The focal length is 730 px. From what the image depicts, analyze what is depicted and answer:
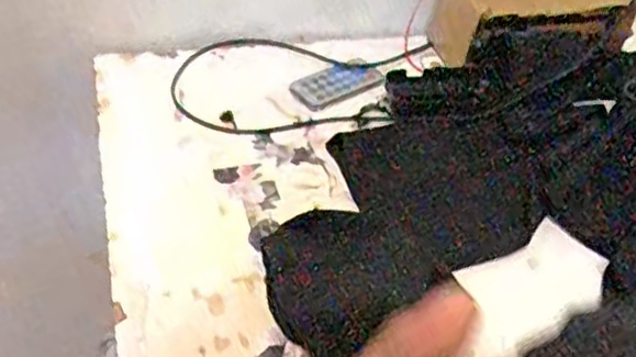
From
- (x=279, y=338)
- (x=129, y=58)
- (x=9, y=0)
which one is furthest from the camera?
(x=129, y=58)

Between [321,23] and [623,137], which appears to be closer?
[623,137]

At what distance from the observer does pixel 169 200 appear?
538 millimetres

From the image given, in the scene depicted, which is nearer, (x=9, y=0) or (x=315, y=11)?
(x=9, y=0)

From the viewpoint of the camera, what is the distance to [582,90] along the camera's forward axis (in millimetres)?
617

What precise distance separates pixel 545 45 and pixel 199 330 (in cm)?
38.3

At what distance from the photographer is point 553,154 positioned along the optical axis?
0.56 m

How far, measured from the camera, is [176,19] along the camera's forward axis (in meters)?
0.61

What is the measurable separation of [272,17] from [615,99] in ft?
1.01

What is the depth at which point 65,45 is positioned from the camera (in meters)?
0.60

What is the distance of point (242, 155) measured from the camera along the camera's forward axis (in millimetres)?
573

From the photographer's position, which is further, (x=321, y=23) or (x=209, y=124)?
(x=321, y=23)

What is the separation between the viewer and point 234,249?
1.652 ft

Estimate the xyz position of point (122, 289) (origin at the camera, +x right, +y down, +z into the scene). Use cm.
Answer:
(-12.6, 7.2, 47.6)

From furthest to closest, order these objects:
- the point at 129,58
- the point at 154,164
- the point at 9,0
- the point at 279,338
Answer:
the point at 129,58
the point at 154,164
the point at 9,0
the point at 279,338

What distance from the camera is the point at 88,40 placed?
0.60m

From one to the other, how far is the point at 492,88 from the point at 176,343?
328 mm

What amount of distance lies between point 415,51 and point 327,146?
0.17 meters

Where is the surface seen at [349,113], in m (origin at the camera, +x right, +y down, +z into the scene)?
(0.027, -0.055, 0.616)

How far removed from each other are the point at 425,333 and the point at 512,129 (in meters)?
0.41

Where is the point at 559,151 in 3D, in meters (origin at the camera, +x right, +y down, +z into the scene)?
(0.188, -0.021, 0.561)

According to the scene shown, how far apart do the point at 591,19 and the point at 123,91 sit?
42.1 centimetres

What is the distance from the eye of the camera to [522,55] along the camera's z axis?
614 millimetres
